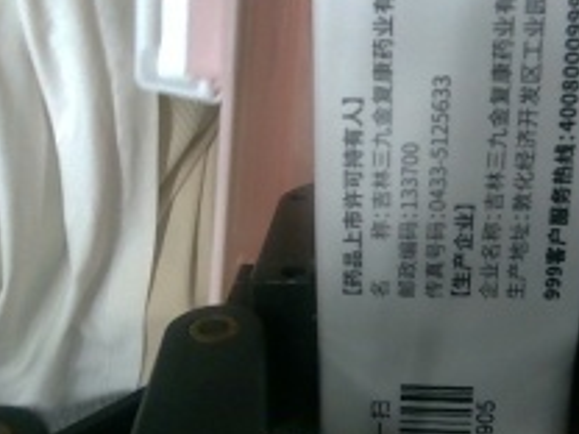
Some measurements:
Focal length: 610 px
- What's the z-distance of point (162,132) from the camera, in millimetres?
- approx. 307mm
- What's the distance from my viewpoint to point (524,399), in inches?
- approx. 2.9in
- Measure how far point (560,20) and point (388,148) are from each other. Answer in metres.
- approx. 0.022m
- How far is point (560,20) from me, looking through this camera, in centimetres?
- approx. 5.9cm
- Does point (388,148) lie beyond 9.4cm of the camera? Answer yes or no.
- no
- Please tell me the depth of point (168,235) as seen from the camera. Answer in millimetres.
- approx. 336mm
